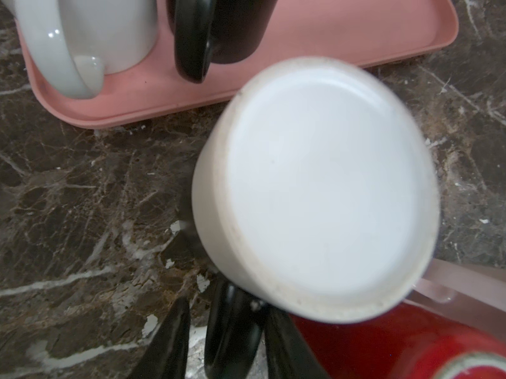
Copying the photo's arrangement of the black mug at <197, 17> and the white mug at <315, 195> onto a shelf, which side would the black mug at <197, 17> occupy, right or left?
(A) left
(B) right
(A) left

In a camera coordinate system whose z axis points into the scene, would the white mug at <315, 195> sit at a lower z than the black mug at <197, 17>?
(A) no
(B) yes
(B) yes

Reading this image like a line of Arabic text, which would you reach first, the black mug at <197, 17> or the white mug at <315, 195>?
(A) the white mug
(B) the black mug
(A) the white mug

